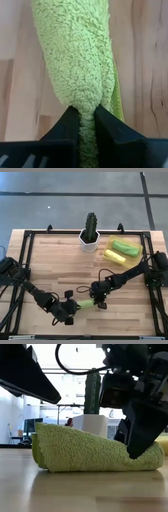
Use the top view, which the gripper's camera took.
From the end effector fingertips to the lime-green towel @ [76, 51] it is 0.04 meters.
